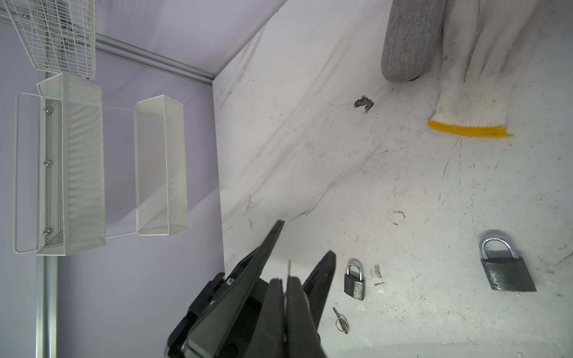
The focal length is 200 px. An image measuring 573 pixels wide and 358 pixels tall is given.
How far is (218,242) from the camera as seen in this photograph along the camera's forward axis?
71.3 cm

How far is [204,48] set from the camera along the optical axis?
0.617 m

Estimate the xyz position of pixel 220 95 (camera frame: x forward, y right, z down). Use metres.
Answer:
(0.672, -0.209, -0.243)

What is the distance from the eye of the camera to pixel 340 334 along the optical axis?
0.353m

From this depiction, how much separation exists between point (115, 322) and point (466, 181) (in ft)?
2.567

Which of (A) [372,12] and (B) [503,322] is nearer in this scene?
(B) [503,322]

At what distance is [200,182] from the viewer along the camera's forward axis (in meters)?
0.696

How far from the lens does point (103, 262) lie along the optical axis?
51.0 centimetres

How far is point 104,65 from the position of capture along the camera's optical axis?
550 millimetres

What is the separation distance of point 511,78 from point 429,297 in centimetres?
25.2

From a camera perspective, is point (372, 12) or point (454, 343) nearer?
point (454, 343)

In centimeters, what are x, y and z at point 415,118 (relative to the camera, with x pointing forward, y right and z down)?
(27.0, 17.8, -6.8)

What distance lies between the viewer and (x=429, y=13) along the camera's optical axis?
22.8 centimetres

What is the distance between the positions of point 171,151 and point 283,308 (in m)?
0.515

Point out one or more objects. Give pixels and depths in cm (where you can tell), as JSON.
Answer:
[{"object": "yellow cuff", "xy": [469, 130], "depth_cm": 22.4}, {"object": "thin silver key", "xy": [288, 269]}, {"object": "ring", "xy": [340, 320]}]

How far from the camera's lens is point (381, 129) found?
302 mm

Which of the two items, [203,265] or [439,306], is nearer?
[439,306]

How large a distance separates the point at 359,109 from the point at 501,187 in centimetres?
19.2
